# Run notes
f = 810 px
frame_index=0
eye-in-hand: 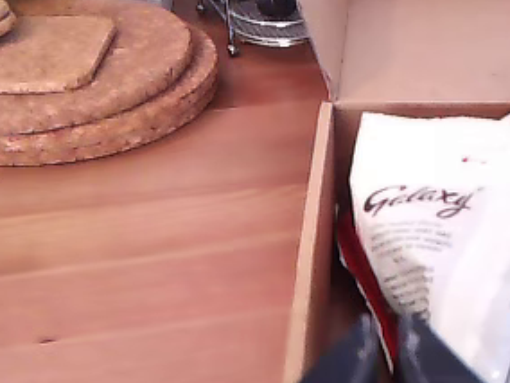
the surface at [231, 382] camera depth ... 12.4 in.
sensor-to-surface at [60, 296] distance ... 14.5 in.
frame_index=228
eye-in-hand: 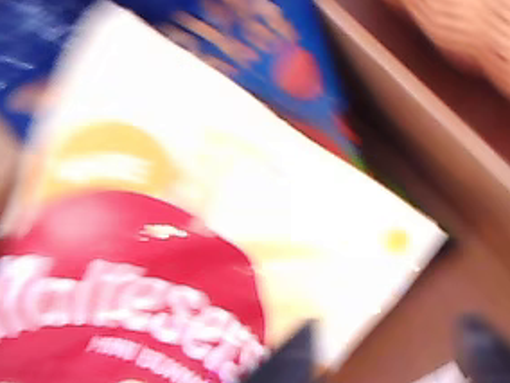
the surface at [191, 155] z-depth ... 10.2 in.
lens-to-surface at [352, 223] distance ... 9.8 in.
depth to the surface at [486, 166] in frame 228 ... 9.1 in.
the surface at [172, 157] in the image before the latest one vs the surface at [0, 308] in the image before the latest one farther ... The surface at [172, 157] in the image before the latest one.
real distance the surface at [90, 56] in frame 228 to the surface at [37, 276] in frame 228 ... 2.8 in.
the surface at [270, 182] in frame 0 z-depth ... 16.9 in.
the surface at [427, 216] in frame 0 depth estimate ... 9.8 in.
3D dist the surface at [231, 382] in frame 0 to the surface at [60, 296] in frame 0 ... 3.7 in.
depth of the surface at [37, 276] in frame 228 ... 10.5 in.
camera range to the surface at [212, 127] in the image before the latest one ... 19.2 in.
